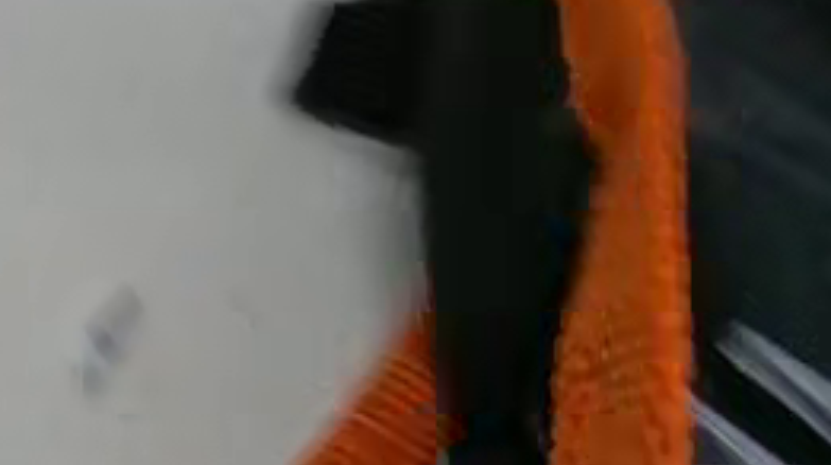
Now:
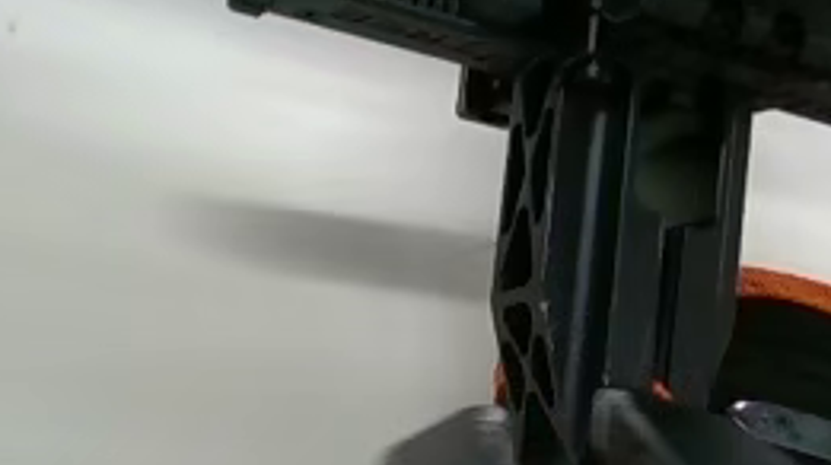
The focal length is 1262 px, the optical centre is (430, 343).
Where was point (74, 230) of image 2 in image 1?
out of view
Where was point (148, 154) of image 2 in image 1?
out of view
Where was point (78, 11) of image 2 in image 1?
out of view
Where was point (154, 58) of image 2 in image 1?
out of view
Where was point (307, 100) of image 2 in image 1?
out of view
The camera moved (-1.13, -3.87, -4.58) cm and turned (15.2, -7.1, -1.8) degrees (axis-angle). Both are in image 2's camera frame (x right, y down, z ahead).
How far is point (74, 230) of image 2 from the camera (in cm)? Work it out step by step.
Same point in image 1: out of view, so can't triangulate
Depth by eye ≈ 21.5 cm
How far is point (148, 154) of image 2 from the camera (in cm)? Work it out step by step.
Same point in image 1: out of view, so can't triangulate
Depth by eye ≈ 23.3 cm
